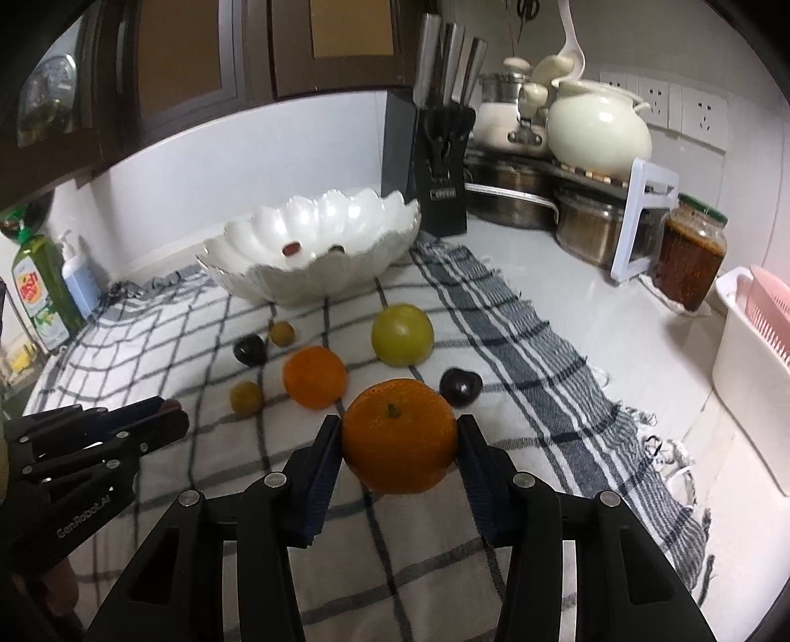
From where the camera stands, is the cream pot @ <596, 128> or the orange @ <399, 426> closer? The orange.
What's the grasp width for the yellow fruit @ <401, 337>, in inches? 2 in.
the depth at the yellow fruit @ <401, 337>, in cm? 22 cm.
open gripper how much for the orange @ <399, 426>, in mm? 42 mm.
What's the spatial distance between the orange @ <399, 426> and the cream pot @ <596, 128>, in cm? 39 cm.
